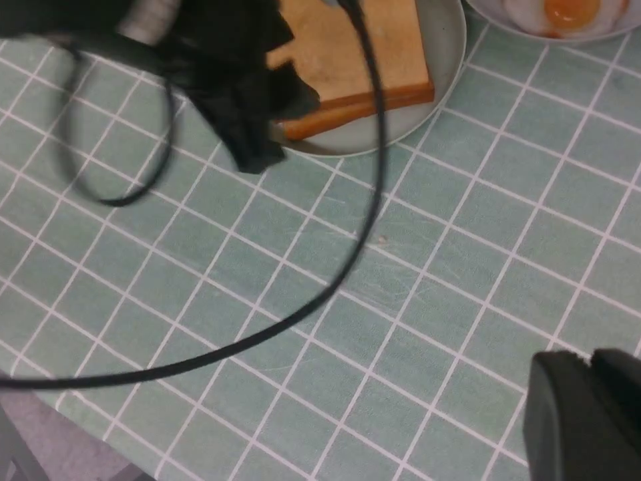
Relative to the camera, the spot at pixel (559, 69) sits at a depth of 454 millimeters.
Relative to the camera, the spot at pixel (61, 73) sits at a depth of 553 millimeters.
Relative to the camera, the spot at pixel (71, 357) sits at a depth of 471 millimeters.
Relative to the camera, the spot at pixel (567, 171) sits at a depth of 430 millimeters.
Relative to the camera, the spot at pixel (49, 170) sits at a depth of 526 millimeters.
